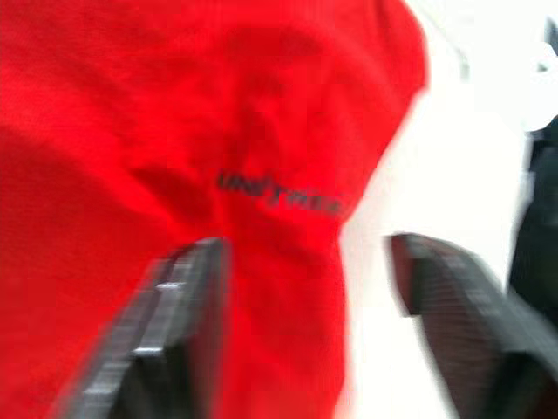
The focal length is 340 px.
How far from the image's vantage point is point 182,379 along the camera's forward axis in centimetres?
6.0

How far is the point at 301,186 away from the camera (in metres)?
0.13

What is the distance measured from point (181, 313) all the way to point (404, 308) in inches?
2.34

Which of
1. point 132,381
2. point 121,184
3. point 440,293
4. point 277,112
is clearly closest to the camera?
point 132,381

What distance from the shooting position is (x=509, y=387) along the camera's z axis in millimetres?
61

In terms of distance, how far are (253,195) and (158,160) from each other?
0.04 m

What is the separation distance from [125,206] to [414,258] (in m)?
0.08

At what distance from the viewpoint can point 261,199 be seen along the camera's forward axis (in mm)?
127

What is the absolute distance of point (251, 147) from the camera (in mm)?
127

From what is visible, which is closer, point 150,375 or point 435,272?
point 150,375

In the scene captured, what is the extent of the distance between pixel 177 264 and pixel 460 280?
0.06 meters

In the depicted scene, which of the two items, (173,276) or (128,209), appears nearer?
(173,276)

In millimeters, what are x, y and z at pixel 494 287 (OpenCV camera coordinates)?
(44, 16, 68)

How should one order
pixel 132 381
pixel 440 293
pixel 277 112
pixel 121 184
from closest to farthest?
pixel 132 381
pixel 440 293
pixel 121 184
pixel 277 112

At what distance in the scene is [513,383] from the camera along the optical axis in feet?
0.20

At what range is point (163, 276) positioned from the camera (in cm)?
7.2

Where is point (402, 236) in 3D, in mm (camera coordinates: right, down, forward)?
(34, 8, 94)

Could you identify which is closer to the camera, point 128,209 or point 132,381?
point 132,381

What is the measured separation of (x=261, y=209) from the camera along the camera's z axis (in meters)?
0.13

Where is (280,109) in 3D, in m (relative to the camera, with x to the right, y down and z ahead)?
(0.000, -0.037, 0.130)

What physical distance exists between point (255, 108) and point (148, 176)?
4.6cm

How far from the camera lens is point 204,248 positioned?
0.08 metres

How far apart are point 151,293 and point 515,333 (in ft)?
0.22
